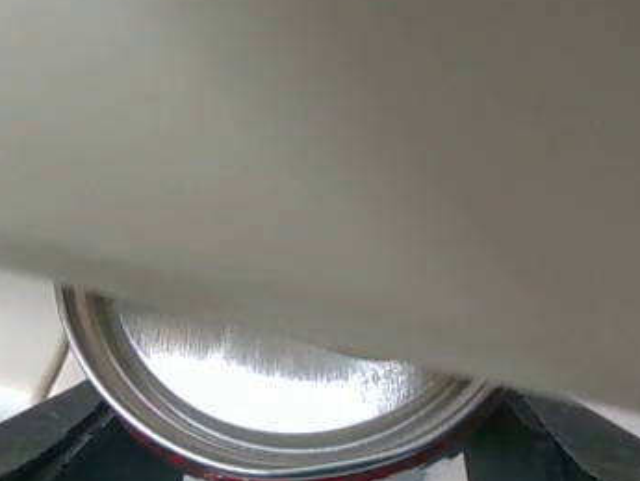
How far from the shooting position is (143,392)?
0.096m

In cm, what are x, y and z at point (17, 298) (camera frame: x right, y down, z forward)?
(-8.8, 1.7, 21.7)

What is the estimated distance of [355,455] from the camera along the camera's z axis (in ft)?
0.306

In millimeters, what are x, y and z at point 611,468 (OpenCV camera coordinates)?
(31, 24, 75)

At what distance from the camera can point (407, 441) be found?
93 millimetres

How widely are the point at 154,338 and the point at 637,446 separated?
6.3 cm

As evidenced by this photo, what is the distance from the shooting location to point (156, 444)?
94 mm

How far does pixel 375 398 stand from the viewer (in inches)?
3.81

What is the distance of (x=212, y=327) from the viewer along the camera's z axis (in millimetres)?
101

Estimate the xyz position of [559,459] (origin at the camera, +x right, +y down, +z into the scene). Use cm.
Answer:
(2.6, 2.4, 7.9)

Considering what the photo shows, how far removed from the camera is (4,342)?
8.33 inches

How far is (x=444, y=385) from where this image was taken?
0.316 feet

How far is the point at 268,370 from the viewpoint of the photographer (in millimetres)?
98
